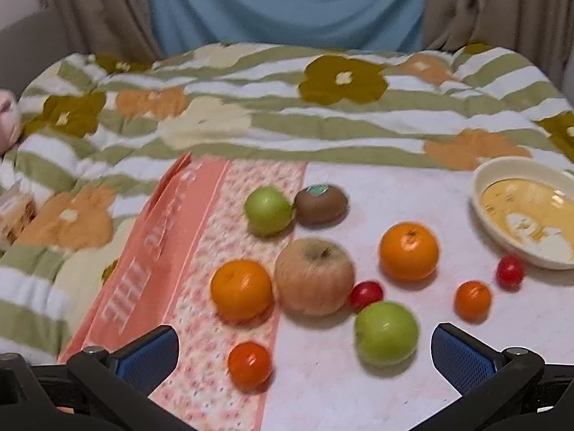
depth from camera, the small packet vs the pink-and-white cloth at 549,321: farther
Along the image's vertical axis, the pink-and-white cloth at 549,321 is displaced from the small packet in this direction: down.
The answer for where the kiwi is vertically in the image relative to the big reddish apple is up.
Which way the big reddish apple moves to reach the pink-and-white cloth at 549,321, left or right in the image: right.
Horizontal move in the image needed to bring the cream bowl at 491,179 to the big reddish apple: left.
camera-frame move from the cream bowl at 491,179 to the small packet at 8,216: 877 millimetres to the left, 30 millimetres down and 182 millimetres forward
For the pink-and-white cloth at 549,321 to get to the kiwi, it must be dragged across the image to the left.
